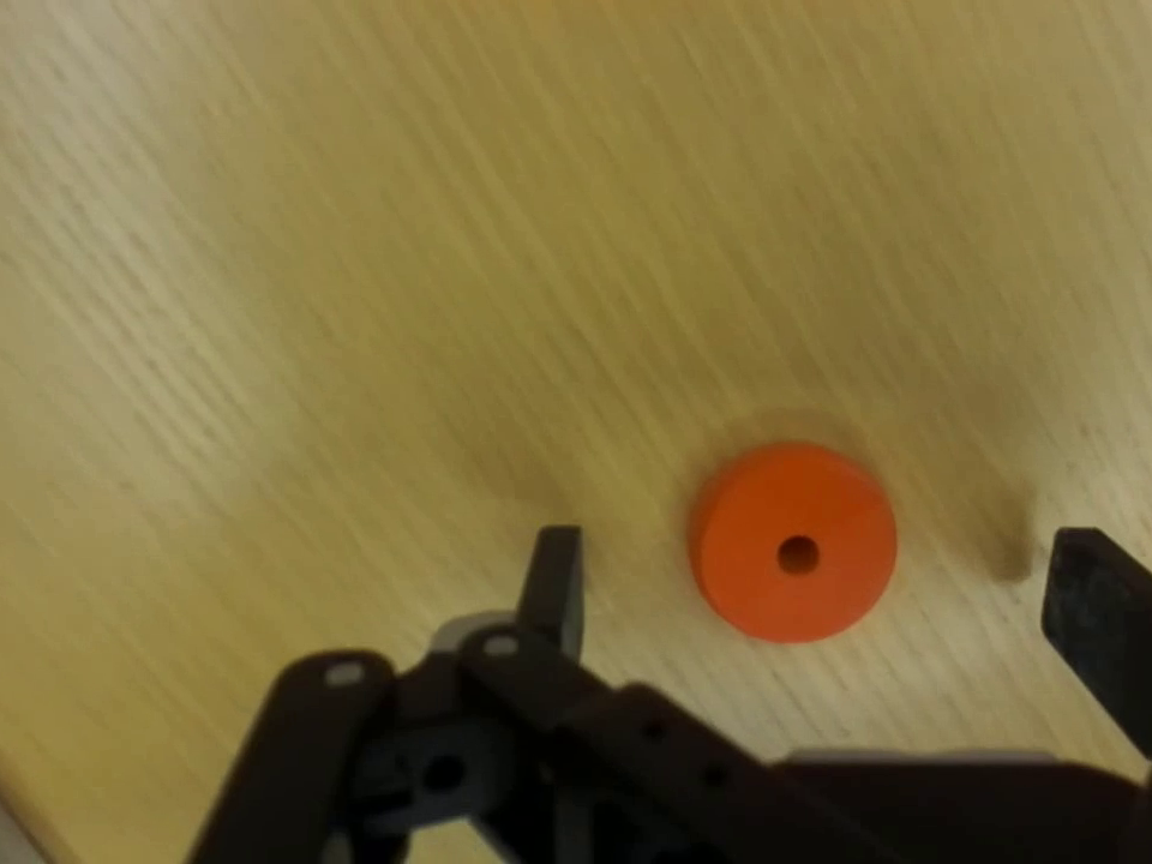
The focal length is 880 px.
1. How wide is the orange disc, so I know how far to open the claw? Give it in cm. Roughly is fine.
4 centimetres
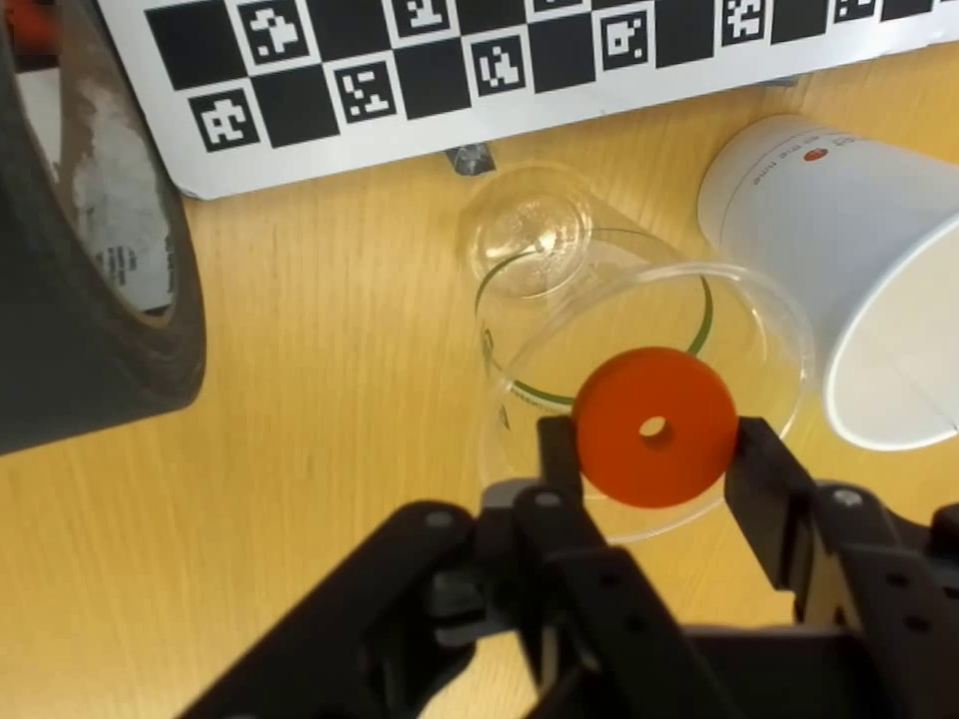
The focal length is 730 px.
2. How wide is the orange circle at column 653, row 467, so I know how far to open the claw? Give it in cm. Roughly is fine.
4 centimetres
